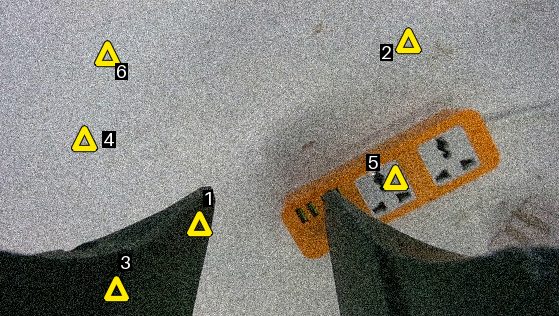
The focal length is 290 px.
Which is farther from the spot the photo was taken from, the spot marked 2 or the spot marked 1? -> The spot marked 2 is deeper.
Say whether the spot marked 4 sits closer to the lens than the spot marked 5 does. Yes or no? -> no
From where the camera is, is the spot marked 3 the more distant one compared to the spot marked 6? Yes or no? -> no
